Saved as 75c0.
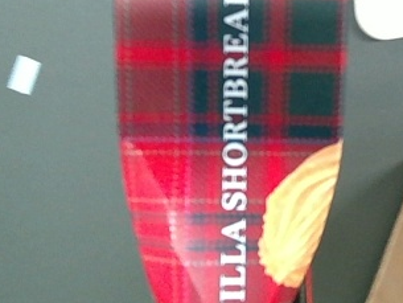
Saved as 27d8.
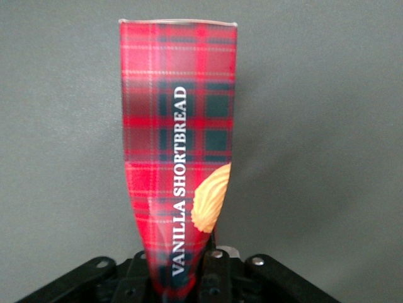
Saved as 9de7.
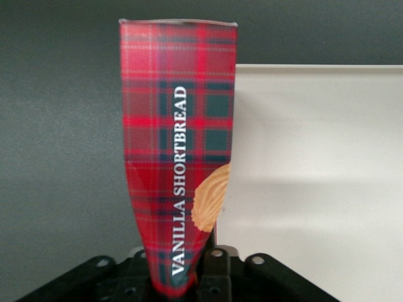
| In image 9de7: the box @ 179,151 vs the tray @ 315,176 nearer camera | box |
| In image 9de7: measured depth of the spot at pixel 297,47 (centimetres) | 22.7 |
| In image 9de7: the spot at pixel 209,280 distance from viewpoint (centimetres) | 9.0 |
